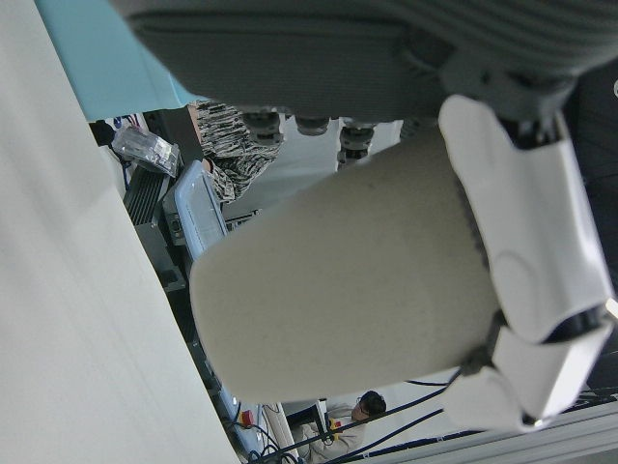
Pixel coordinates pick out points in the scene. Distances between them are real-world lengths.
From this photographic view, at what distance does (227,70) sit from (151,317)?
41.5 centimetres

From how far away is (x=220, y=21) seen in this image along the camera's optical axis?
74mm

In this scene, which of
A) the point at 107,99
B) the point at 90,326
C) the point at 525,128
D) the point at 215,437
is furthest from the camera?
the point at 215,437

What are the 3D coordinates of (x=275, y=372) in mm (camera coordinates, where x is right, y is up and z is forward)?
(-9, -38, 119)

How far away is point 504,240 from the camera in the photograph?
77 millimetres

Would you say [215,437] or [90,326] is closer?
[90,326]

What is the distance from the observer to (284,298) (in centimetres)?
11.3

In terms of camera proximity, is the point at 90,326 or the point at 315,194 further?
the point at 90,326

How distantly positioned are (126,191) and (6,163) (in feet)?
1.237

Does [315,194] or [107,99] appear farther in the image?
[107,99]

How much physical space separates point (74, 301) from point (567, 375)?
1.090 ft

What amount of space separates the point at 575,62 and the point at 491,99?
0.013m

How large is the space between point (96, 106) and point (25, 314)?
0.215 meters

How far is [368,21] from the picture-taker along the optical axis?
0.233 ft

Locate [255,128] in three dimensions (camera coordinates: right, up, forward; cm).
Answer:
(-1.8, 3.4, 14.8)

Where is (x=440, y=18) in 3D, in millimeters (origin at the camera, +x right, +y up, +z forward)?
(18, 29, 60)

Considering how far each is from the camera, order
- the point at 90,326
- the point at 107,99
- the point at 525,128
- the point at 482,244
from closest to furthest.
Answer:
1. the point at 525,128
2. the point at 482,244
3. the point at 90,326
4. the point at 107,99

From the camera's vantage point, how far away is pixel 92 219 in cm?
38.1

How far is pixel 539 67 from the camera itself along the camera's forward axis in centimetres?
6.1

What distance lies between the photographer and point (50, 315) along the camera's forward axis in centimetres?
29.8

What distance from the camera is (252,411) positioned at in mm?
916

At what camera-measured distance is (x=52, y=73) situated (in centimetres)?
37.1
